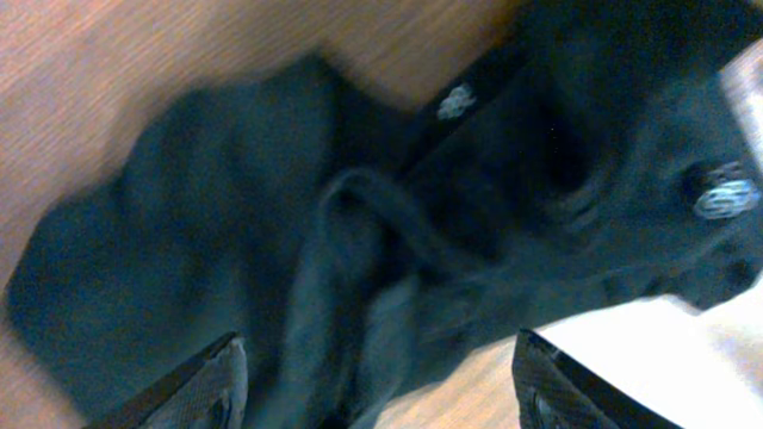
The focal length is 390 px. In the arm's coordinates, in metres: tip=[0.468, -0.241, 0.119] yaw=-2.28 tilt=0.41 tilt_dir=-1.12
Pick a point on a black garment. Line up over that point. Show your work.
Black garment: at (322, 222)
Where the gripper would land: (344, 259)
Gap right in the image ≈ -0.012 m
Gap up in the image ≈ 0.020 m
Image right, in the arm's axes = (cos(yaw), sin(yaw)) = (cos(-2.28), sin(-2.28)) = (-0.651, -0.759)
Image up, in the arm's axes = (-sin(yaw), cos(yaw)) = (0.759, -0.651)
Move = gap right * image right + gap up * image up = -0.012 * (-0.651, -0.759) + 0.020 * (0.759, -0.651) = (0.023, -0.004) m
Goal = tip + move = (0.468, -0.241) + (0.023, -0.004) = (0.491, -0.245) m
Distance to move = sqrt(0.023^2 + (-0.004)^2) = 0.023 m
Already lined up (within 0.02 m)? 0.023 >= 0.02, so no
